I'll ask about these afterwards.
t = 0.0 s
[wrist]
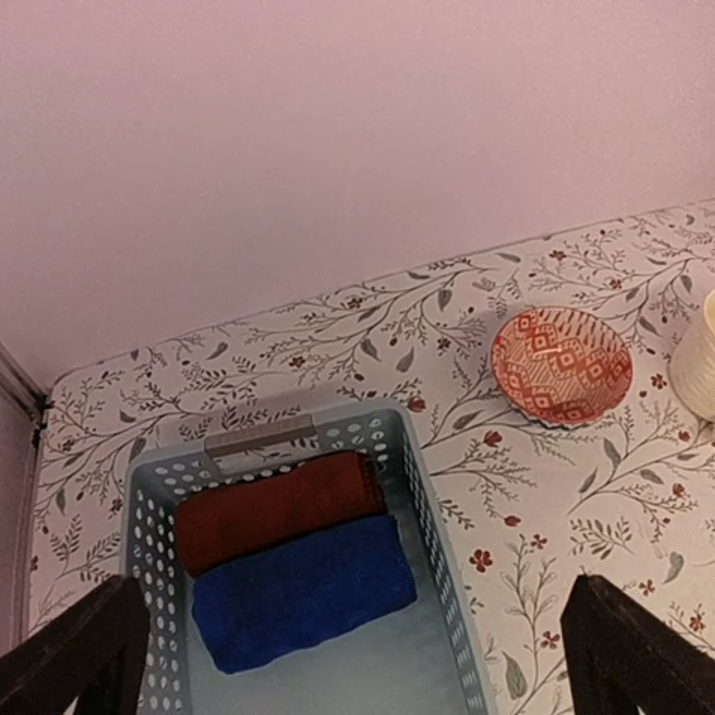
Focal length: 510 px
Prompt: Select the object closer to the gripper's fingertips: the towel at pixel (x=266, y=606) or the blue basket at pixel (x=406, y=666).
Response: The towel.

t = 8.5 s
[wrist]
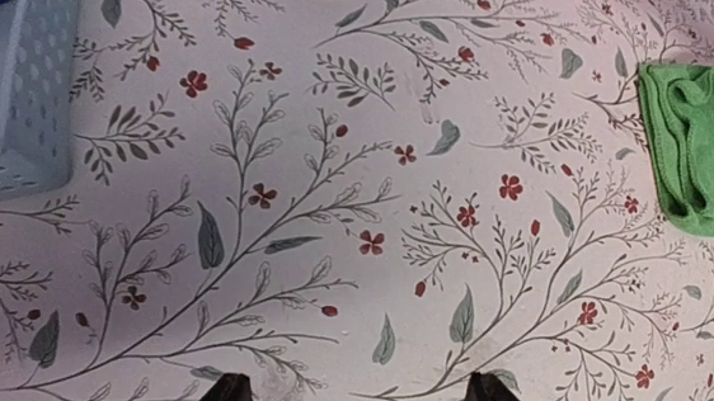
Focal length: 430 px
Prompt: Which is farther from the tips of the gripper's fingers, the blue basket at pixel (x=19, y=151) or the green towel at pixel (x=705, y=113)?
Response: The green towel.

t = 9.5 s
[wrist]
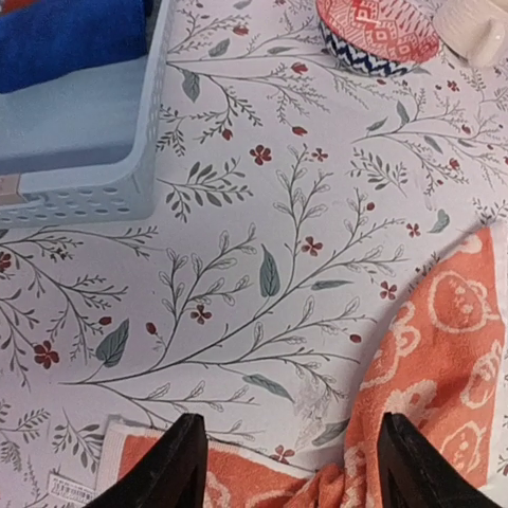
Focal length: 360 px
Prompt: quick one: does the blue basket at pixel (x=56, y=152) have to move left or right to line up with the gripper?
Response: Right.

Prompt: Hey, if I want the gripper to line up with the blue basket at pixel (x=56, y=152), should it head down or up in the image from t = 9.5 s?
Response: Up.

